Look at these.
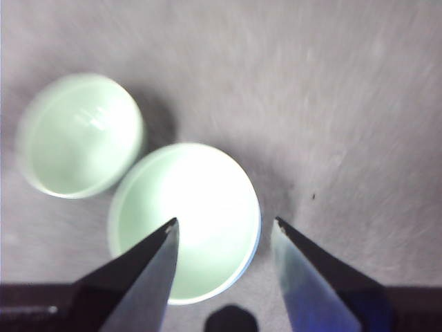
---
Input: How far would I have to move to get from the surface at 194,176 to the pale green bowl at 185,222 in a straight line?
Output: ~5.0 centimetres
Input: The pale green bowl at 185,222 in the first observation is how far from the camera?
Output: ~33.3 centimetres
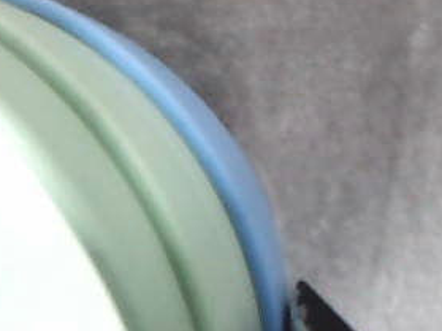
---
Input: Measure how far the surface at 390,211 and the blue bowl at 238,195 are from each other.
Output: ~7.3 centimetres
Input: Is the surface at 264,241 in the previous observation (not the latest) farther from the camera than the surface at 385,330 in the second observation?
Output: yes
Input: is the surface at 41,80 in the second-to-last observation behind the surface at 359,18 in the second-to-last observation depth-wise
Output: yes
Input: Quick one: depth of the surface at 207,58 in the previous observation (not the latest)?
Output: ~40.3 centimetres
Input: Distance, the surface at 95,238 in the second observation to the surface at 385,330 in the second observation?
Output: ~11.5 centimetres
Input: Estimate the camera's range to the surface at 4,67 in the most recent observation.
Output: ~9.4 centimetres
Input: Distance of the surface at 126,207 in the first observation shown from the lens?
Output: ~31.3 centimetres
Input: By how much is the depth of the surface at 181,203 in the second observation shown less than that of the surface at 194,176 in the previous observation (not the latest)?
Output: 23.3 centimetres
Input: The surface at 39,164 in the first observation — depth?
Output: ~34.1 centimetres
